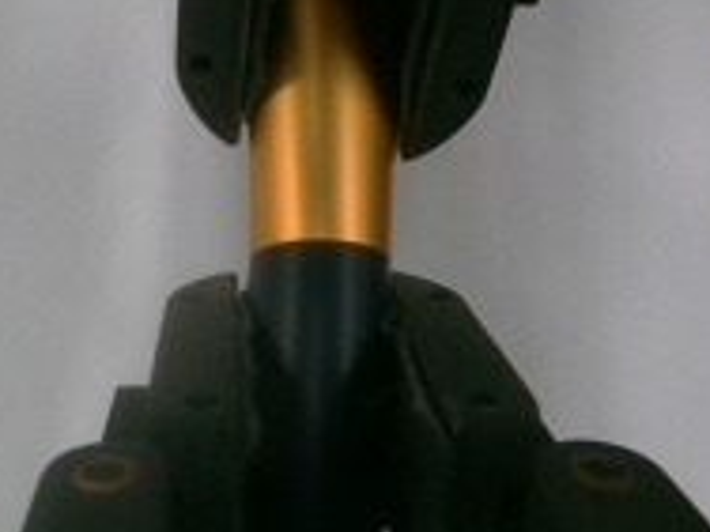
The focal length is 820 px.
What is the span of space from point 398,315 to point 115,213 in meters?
0.085

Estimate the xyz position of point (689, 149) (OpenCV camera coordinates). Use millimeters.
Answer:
(77, -27, 206)

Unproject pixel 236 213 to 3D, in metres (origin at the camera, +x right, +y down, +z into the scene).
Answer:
(-0.025, -0.011, 0.166)

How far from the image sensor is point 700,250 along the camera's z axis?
0.197 meters

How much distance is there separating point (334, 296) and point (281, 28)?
30 millimetres

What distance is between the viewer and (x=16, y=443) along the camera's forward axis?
5.47 inches

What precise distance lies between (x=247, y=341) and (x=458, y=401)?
2.4cm

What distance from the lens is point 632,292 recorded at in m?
0.188

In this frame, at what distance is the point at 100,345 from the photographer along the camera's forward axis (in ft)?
0.489

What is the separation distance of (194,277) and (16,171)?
0.134ft

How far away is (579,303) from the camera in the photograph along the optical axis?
0.601ft

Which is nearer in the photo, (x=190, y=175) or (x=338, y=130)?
(x=338, y=130)

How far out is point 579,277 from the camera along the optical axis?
186 millimetres

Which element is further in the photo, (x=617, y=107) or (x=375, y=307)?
(x=617, y=107)

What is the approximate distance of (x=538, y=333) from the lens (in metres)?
0.178

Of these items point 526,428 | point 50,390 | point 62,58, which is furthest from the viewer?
point 62,58

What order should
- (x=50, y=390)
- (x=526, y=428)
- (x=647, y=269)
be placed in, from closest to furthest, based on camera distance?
(x=526, y=428), (x=50, y=390), (x=647, y=269)

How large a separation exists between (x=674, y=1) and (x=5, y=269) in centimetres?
17.5

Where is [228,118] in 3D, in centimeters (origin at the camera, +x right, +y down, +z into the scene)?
(-1.4, -1.6, 8.7)

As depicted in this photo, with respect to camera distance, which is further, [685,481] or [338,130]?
[685,481]

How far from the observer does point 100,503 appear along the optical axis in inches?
2.37

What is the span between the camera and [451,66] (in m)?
0.102
